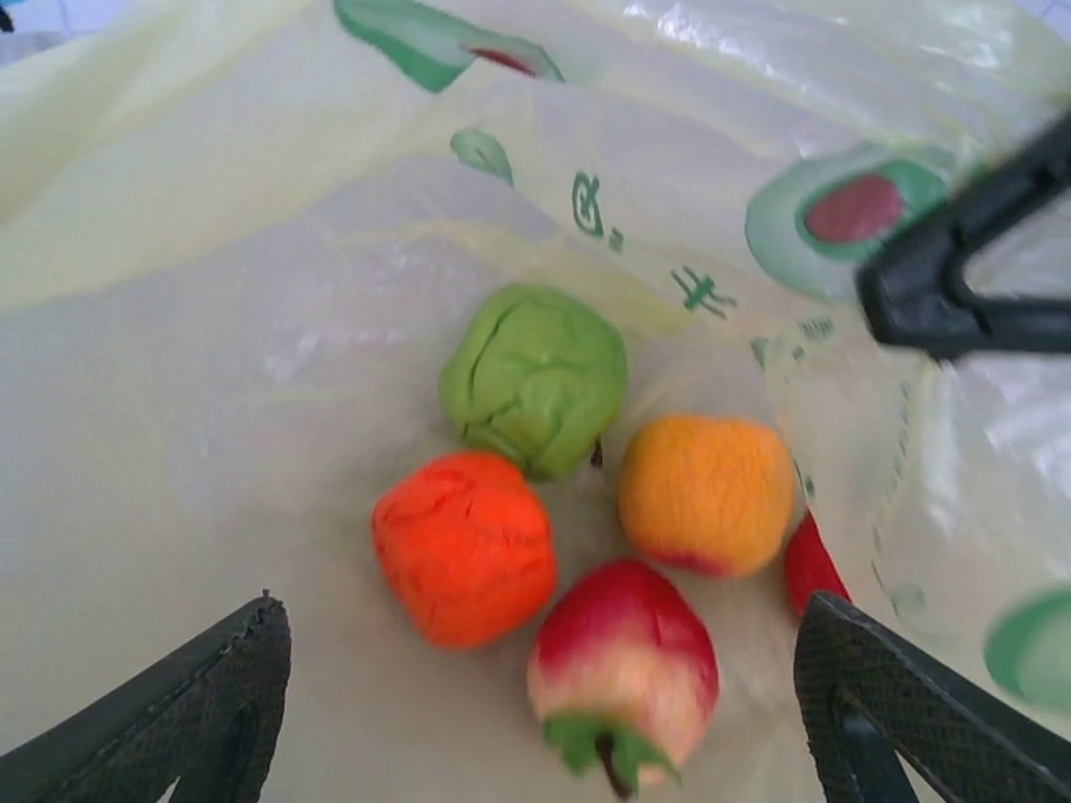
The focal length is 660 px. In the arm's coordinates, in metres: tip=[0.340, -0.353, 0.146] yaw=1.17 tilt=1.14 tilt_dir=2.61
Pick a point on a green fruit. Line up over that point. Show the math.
Green fruit: at (532, 377)
Going straight down, the gripper lands at: (423, 767)
Error right in the image ≈ 0.019 m
Error up in the image ≈ 0.114 m
Image right, in the arm's axes = (cos(yaw), sin(yaw)) = (cos(1.17), sin(1.17)) = (0.390, 0.921)
Image up, in the arm's axes = (-sin(yaw), cos(yaw)) = (-0.921, 0.390)
Move = error right × image right + error up × image up = 0.019 × (0.390, 0.921) + 0.114 × (-0.921, 0.390) = (-0.098, 0.062) m
Goal = tip + move = (0.340, -0.353) + (-0.098, 0.062) = (0.242, -0.291) m
Length of the move = √((-0.098)² + 0.062²) = 0.116 m
Lined up to begin with (within 0.02 m)? 0.116 ≥ 0.02, so no
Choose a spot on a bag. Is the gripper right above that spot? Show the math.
Bag: at (201, 419)
Going straight down, the gripper lands at: (423, 767)
Error right in the image ≈ -0.097 m
Error up in the image ≈ 0.115 m
Image right, in the arm's axes = (cos(yaw), sin(yaw)) = (cos(1.17), sin(1.17)) = (0.390, 0.921)
Image up, in the arm's axes = (-sin(yaw), cos(yaw)) = (-0.921, 0.390)
Move = error right × image right + error up × image up = -0.097 × (0.390, 0.921) + 0.115 × (-0.921, 0.390) = (-0.144, -0.044) m
Goal = tip + move = (0.340, -0.353) + (-0.144, -0.044) = (0.196, -0.397) m
Length of the move = √((-0.144)² + (-0.044)²) = 0.151 m
Lined up (within 0.02 m)? 0.151 ≥ 0.02, so no
